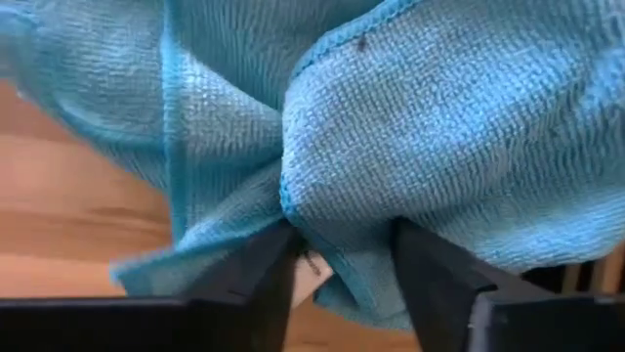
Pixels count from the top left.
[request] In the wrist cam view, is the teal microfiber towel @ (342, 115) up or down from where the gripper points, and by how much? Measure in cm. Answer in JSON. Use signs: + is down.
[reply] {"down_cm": -4}
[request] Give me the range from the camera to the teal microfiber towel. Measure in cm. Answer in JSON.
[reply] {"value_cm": 9}
